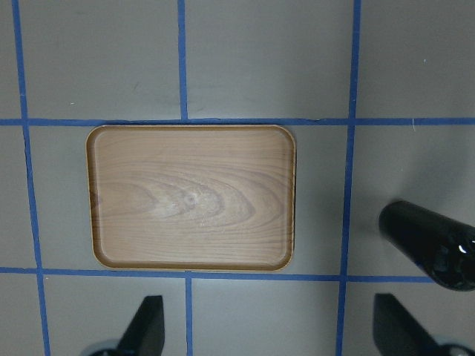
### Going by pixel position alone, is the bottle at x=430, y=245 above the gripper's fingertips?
yes

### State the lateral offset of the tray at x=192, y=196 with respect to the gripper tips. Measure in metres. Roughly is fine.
0.08 metres left

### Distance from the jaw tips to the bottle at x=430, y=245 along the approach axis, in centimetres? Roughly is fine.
21 centimetres

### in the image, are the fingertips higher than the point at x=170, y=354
yes

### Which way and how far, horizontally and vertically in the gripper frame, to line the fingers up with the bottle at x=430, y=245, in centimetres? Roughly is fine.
20 centimetres right; 4 centimetres down

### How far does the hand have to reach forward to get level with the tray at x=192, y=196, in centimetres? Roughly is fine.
36 centimetres

